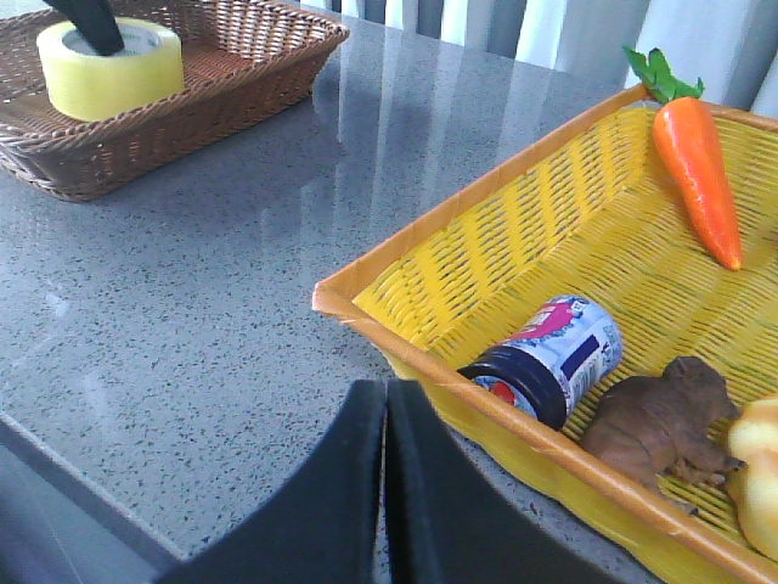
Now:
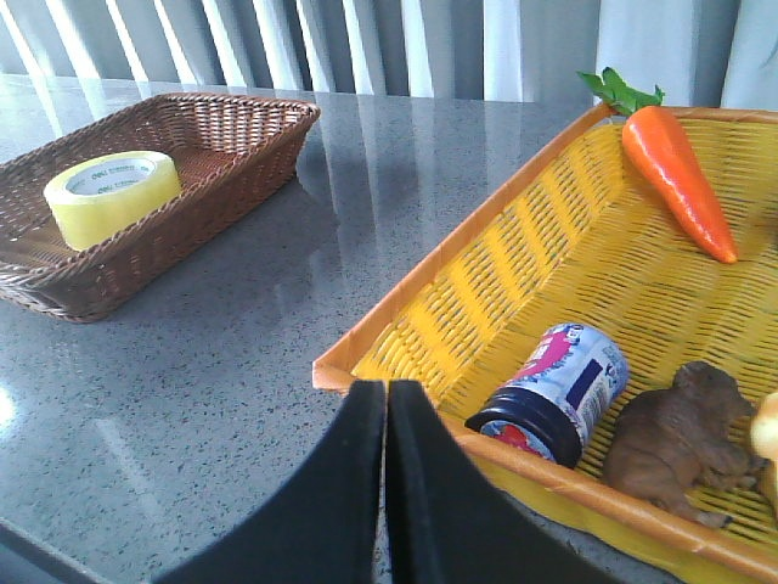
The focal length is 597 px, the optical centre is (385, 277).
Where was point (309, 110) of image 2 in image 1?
[338, 29]
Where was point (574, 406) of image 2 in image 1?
[567, 377]
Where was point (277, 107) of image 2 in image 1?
[305, 20]
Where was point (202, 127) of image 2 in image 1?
[221, 24]
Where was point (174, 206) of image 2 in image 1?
[184, 98]
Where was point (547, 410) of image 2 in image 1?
[541, 375]
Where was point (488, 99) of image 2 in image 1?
[519, 59]
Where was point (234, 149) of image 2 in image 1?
[250, 54]
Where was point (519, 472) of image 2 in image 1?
[510, 429]
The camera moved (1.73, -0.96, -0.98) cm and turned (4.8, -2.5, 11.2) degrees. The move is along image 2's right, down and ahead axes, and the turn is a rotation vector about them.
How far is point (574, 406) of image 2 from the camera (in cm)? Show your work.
Match in image 1: (567, 377)
Lens distortion: small
Without the rotation = (567, 377) rotated by (-4.8, 2.5, -11.2) degrees = (620, 390)
Disparity in x = 620 - 574 = 46 px
Pixels from centre = 620 - 385 = 235 px
Depth = (focal length × move right - pixels from centre × move ahead) / disparity = (597 × 1.73 - 235 × (-0.98)) / 46 = (1032.81 - (-230.3)) / 46 = 1263.11 / 46 = 27.5 cm
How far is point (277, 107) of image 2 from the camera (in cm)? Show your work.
Match in image 1: (305, 20)
Lens distortion: small
Without the rotation = (305, 20) rotated by (-4.8, 2.5, -11.2) degrees = (291, 95)
Disparity in x = 291 - 277 = 14 px
Pixels from centre = 291 - 385 = -94 px
Depth = (focal length × move right - pixels from centre × move ahead) / disparity = (597 × 1.73 - (-94) × (-0.98)) / 14 = (1032.81 - 92.12) / 14 = 940.69 / 14 = 67.2 cm
